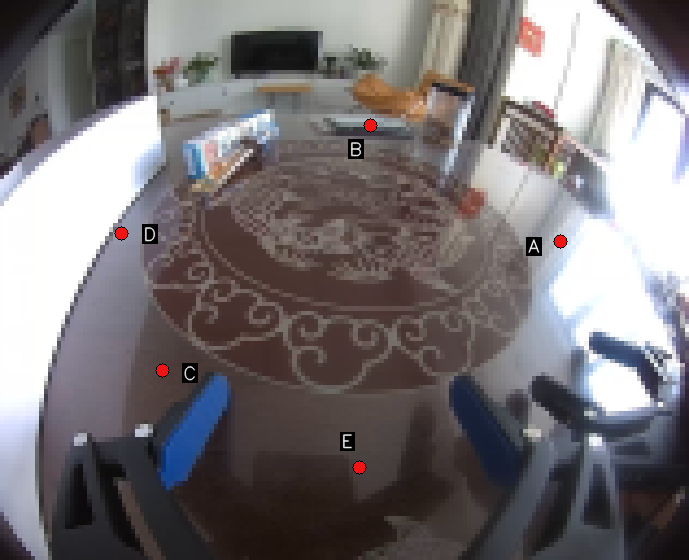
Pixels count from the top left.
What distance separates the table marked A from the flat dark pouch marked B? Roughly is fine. 14 inches
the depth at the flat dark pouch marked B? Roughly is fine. 15 inches
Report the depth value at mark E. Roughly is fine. 4 inches
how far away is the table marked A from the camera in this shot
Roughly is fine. 10 inches
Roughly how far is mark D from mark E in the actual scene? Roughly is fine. 10 inches
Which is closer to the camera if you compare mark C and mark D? mark C
